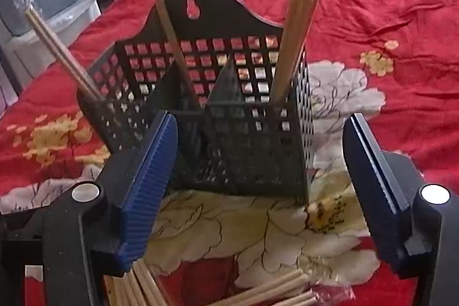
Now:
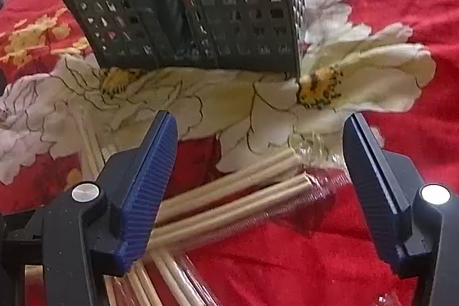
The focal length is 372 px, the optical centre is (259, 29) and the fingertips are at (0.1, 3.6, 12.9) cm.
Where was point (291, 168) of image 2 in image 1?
[300, 286]
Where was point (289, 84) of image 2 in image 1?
[299, 213]
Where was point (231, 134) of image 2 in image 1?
[247, 255]
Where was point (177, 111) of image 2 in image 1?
[199, 231]
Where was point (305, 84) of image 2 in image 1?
[312, 212]
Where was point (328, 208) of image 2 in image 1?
out of view
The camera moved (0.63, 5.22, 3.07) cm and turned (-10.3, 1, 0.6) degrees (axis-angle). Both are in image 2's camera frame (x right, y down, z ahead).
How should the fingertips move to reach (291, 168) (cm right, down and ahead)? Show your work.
Match in image 1: (300, 286)
Lens distortion: too large to triangulate
Depth ≈ 20.1 cm
Right of the camera ≈ 1.8 cm
Down from the camera ≈ 7.9 cm
From the fingertips = (right, down, depth) - fingertips = (1.8, 7.9, 20.1) - (0.1, 3.6, 12.9) = (1.7, 4.3, 7.2) cm
If I closed now, would that point be between the fingertips? no
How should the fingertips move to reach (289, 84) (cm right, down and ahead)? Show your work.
Match in image 1: (299, 213)
Lens distortion: too large to triangulate
Depth ≈ 23.7 cm
Right of the camera = (x - centre x) × depth / focal length = (289 - 259) × 23.7 / 372 = 1.9 cm
Down from the camera = (y - centre y) × depth / focal length = (84 - 29) × 23.7 / 372 = 3.5 cm
From the fingertips = (right, down, depth) - fingertips = (1.9, 3.5, 23.7) - (0.1, 3.6, 12.9) = (1.8, -0.1, 10.8) cm
If I closed now, would that point be between the fingertips? no
